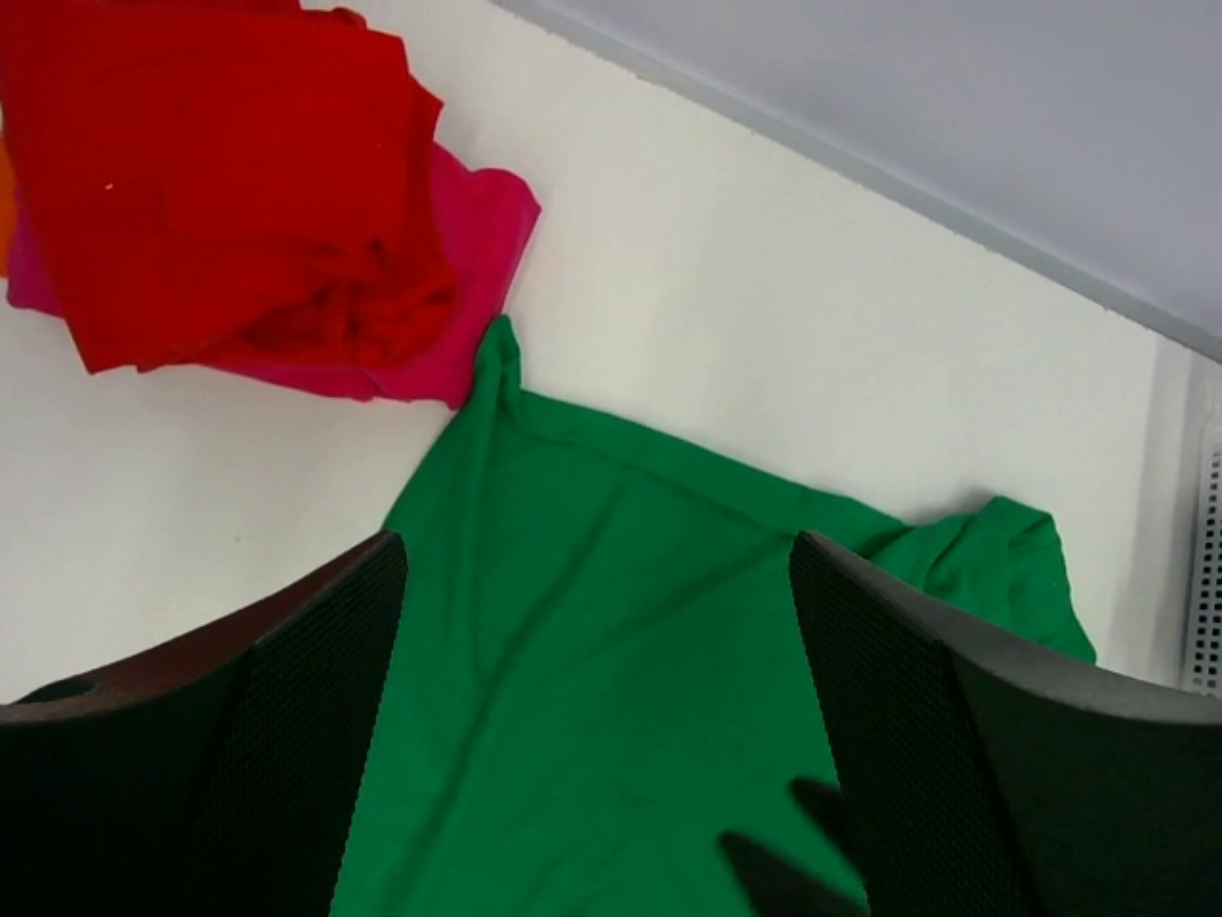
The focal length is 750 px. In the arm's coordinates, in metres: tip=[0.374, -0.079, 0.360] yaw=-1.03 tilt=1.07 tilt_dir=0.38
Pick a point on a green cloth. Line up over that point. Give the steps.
Green cloth: at (600, 705)
Going straight down, the gripper lands at: (451, 578)
Gap right in the image: about 0.098 m
Gap up in the image: about -0.082 m
Image right, in the arm's axes = (cos(yaw), sin(yaw)) = (cos(-1.03), sin(-1.03)) = (0.515, -0.857)
Image up, in the arm's axes = (-sin(yaw), cos(yaw)) = (0.857, 0.515)
Move = gap right * image right + gap up * image up = 0.098 * (0.515, -0.857) + (-0.082) * (0.857, 0.515) = (-0.020, -0.126) m
Goal = tip + move = (0.374, -0.079) + (-0.020, -0.126) = (0.354, -0.205) m
Length of the move = sqrt((-0.020)^2 + (-0.126)^2) = 0.128 m
Lined up before moving (within 0.02 m)? 0.128 >= 0.02, so no
